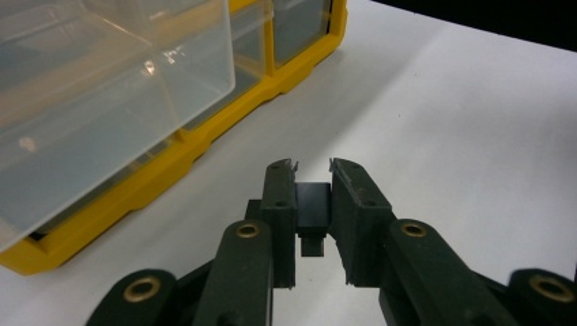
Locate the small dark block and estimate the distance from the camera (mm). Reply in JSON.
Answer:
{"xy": [312, 208], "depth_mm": 90}

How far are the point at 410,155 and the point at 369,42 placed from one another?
0.688 feet

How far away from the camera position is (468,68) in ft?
1.23

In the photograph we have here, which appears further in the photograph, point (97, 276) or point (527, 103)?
point (527, 103)

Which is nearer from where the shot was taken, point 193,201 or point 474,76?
point 193,201

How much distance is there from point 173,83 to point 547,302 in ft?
0.41

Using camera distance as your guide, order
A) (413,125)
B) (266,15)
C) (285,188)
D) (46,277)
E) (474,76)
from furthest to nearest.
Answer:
(474,76) > (413,125) > (266,15) > (46,277) > (285,188)

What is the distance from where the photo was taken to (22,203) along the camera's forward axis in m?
0.09

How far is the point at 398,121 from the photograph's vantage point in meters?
0.31

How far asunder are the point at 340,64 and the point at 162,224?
28.2 cm

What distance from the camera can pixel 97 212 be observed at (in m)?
0.21

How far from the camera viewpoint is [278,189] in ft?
0.26

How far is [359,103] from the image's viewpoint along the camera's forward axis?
1.079 feet

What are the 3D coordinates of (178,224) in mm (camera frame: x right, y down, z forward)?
(-86, 48, 230)

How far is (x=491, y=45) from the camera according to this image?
41.2 cm

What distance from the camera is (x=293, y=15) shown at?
0.30 meters

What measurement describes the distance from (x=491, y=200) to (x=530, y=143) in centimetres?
9.5

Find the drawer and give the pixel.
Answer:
(116, 87)

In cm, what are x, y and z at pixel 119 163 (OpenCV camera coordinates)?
(-6.4, 0.0, 11.1)
